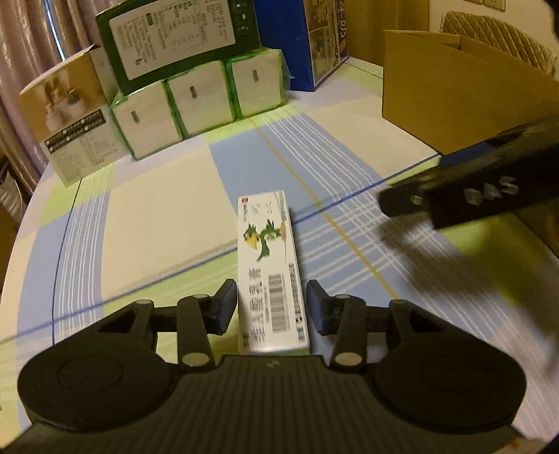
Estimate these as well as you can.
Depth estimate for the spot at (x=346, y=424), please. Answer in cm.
3.9
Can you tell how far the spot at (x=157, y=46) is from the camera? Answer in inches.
9.8
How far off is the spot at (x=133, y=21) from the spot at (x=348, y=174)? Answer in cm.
31.3
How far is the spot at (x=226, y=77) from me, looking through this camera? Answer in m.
0.315
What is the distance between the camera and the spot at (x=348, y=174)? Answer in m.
0.253
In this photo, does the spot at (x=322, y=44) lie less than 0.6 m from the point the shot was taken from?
Yes.
